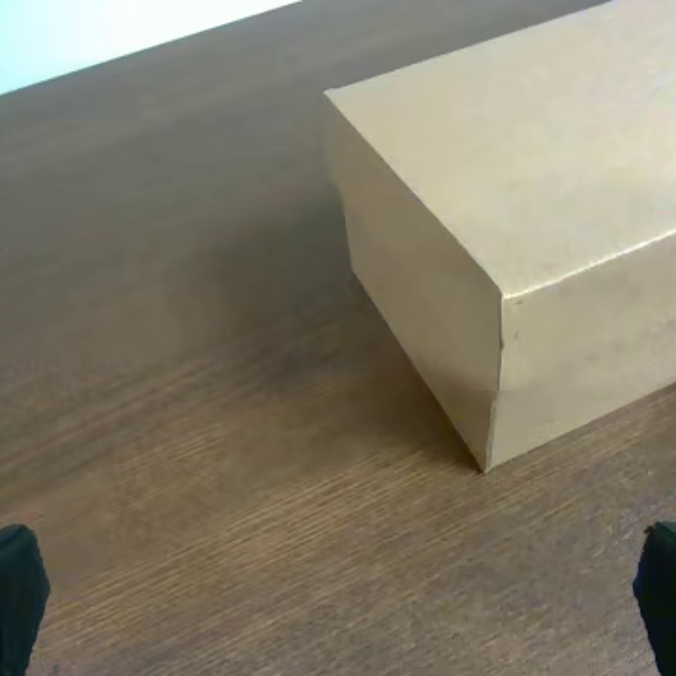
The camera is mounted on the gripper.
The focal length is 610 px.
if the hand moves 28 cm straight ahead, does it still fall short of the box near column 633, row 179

No.

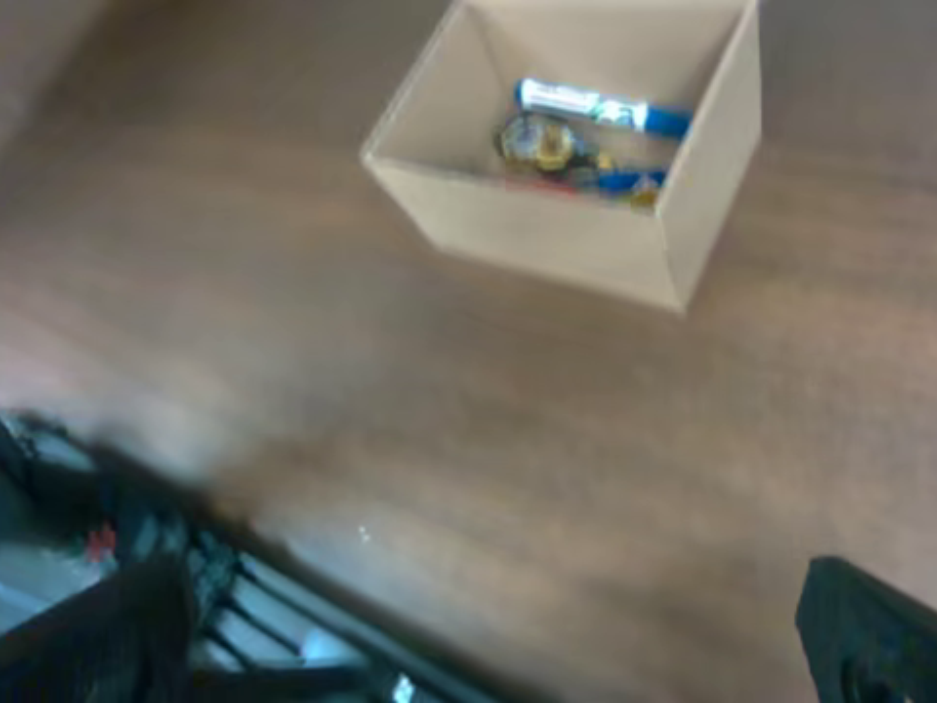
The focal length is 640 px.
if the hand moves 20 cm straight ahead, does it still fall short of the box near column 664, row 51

Yes.

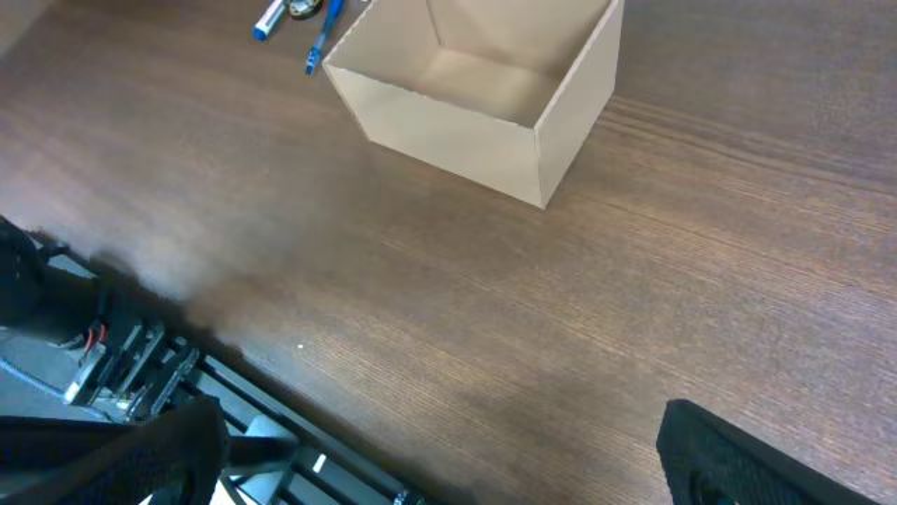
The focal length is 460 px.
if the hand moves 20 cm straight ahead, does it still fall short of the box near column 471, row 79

Yes.

